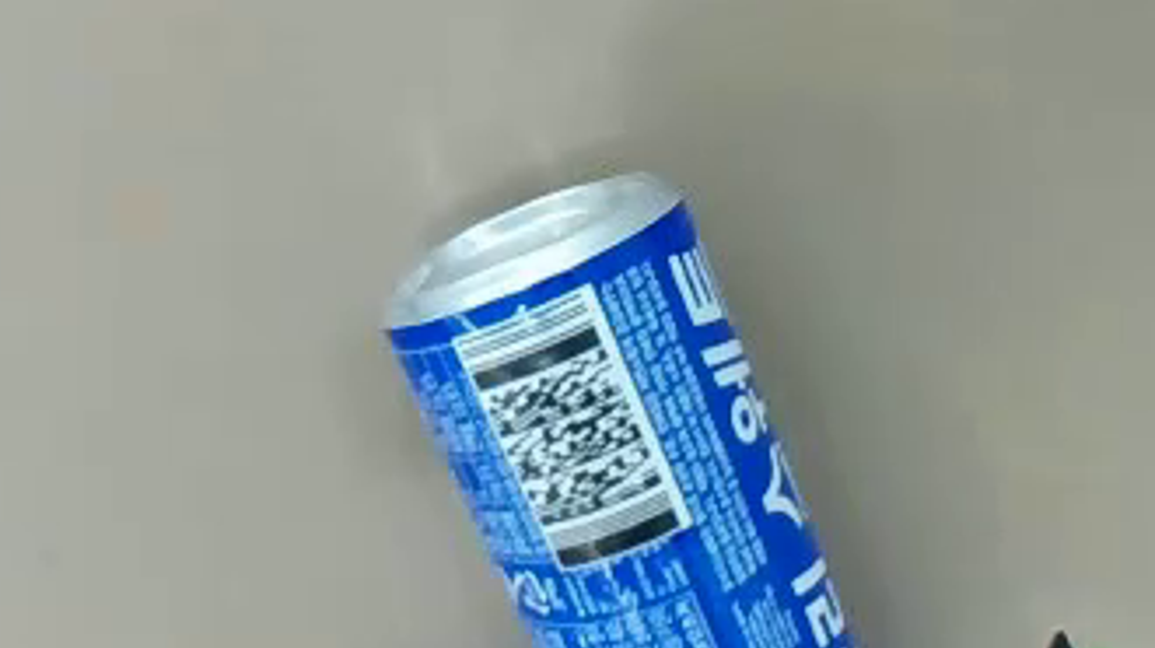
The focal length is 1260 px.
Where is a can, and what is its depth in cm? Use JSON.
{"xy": [565, 338], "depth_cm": 18.8}
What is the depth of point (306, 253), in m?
0.235
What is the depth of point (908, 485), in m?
0.241
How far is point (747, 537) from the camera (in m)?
0.201
